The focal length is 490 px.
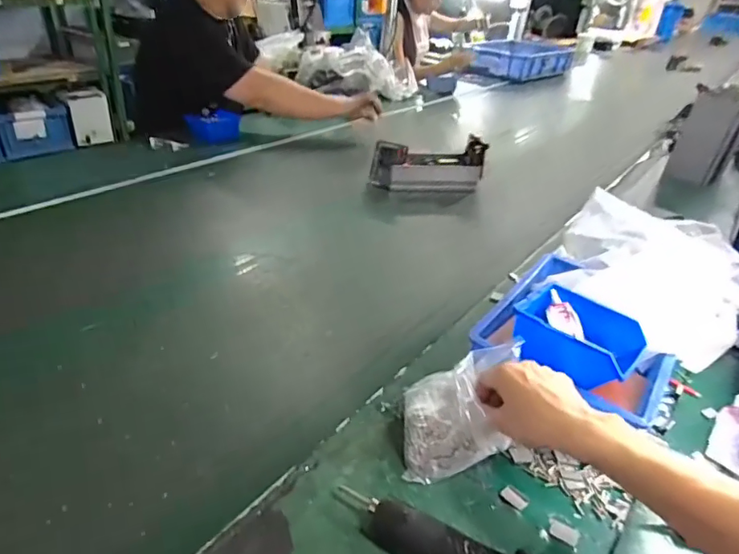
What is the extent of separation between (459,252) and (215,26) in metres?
0.946

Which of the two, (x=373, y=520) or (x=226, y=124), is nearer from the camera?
(x=373, y=520)

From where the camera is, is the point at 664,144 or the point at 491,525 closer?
the point at 491,525

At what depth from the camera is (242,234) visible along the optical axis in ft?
4.276

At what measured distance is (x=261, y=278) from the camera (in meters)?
1.289

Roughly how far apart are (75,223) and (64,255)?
74mm

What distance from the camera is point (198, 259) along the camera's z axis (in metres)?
1.246

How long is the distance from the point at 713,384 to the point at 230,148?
1151mm

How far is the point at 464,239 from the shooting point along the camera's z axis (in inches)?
49.59

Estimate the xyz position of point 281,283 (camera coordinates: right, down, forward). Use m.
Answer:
(-0.241, 0.018, 1.315)

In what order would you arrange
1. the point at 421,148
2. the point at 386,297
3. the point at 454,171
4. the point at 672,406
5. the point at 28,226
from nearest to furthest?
the point at 672,406
the point at 28,226
the point at 454,171
the point at 386,297
the point at 421,148

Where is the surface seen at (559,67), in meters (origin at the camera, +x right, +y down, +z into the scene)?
(0.922, -1.030, 2.511)

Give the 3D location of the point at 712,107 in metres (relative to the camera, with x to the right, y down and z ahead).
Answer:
(0.888, -0.443, 1.362)

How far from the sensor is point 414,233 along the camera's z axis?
4.202ft

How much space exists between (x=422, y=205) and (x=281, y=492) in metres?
0.889

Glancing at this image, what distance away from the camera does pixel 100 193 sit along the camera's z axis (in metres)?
1.061

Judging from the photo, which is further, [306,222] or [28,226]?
[306,222]

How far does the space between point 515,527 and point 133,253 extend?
100.0cm

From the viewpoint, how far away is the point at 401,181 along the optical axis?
120.4 cm

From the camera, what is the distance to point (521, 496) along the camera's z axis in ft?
1.713

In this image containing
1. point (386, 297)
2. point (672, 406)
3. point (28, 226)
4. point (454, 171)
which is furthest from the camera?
point (386, 297)

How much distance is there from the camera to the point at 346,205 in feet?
4.236

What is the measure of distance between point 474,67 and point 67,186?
6.132 ft
